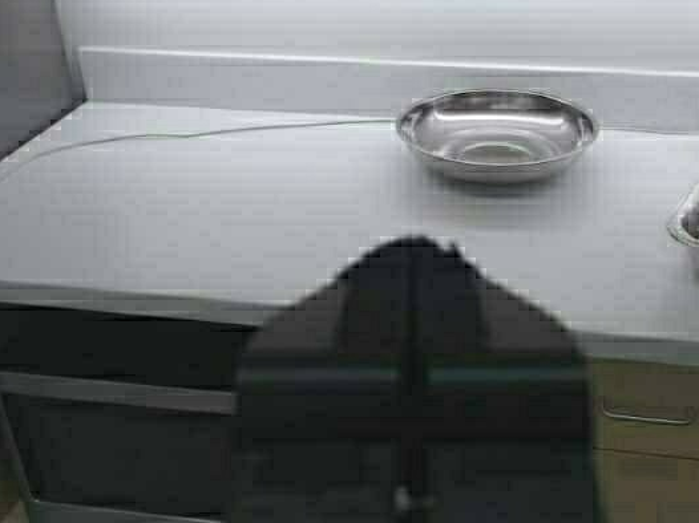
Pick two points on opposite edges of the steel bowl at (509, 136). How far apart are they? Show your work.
Physical size ≈ 25.5 cm
Edge pixels: (400, 136), (596, 136)
Apparent size = 596 − 400 = 196 px
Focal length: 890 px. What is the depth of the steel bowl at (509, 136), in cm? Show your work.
Depth = focal length × physical size ÷ apparent size = 890 × 25.5 ÷ 196 = 115.8 cm
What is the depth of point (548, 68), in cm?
129.0
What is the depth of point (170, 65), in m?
1.374
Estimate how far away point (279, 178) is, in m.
1.185
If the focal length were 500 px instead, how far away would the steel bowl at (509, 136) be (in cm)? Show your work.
Depth = focal length × physical size ÷ apparent size = 500 × 25.5 ÷ 196 = 65.1 cm
